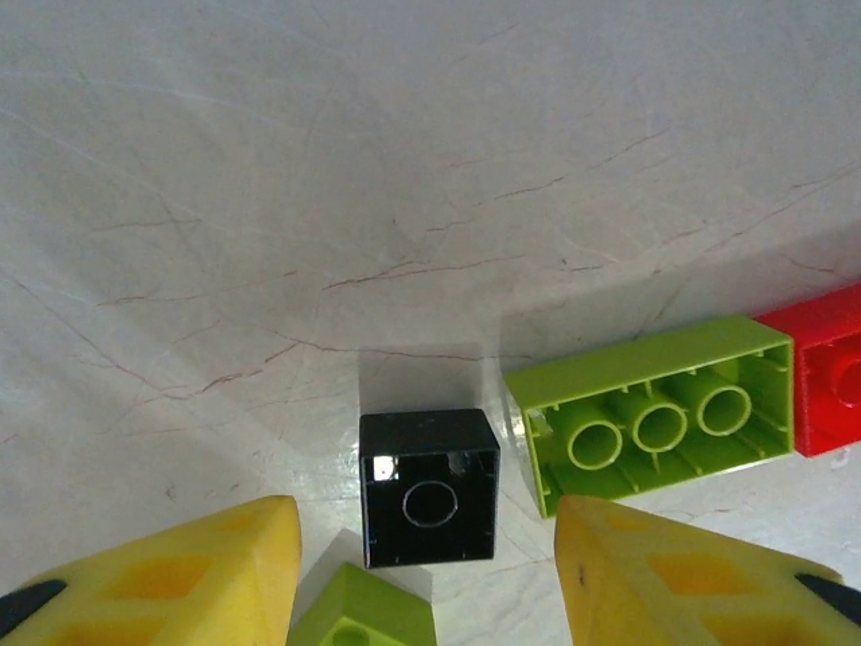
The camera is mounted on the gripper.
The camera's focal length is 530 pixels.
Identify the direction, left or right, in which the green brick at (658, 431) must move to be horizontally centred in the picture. Left.
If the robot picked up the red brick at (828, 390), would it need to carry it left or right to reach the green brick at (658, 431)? Left.
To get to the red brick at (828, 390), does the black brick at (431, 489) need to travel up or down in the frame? Up.
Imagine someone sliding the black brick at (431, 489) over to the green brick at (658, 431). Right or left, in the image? Right.
